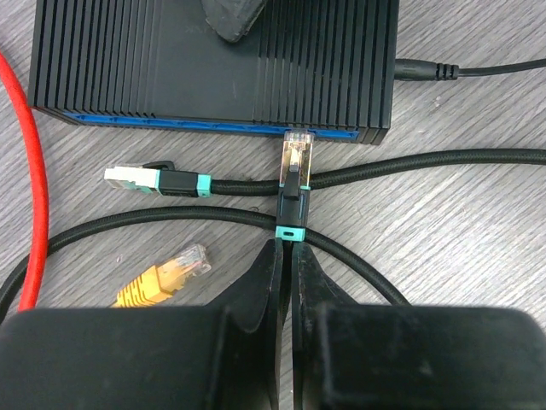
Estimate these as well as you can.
farther of pixel (422, 328) and pixel (60, 186) = pixel (60, 186)
Euclidean pixel (60, 186)–pixel (154, 194) (centimetres) = 4.5
pixel (170, 38) to pixel (402, 155) straight line (centimetres) = 10.4
which farther pixel (241, 341) or pixel (170, 38) = pixel (170, 38)
